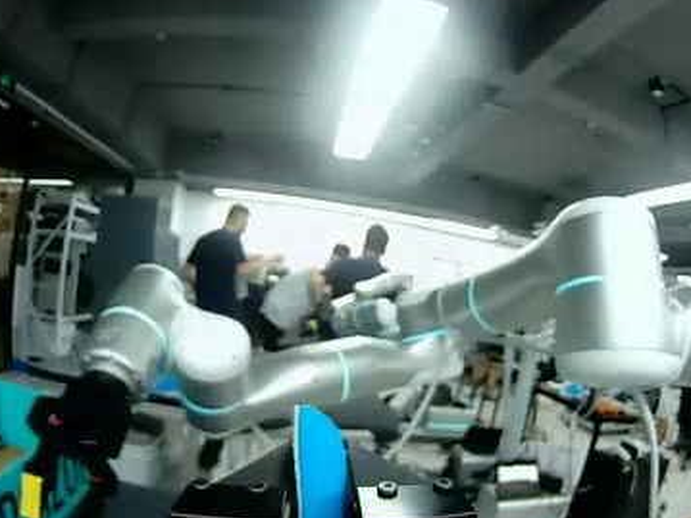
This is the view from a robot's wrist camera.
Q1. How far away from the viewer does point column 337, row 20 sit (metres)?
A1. 2.7

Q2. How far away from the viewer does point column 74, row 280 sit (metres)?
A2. 3.7

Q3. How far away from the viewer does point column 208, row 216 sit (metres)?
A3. 6.5

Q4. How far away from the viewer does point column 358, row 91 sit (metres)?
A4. 2.5

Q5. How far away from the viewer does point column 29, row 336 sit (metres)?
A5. 3.4

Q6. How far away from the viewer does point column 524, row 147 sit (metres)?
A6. 4.4

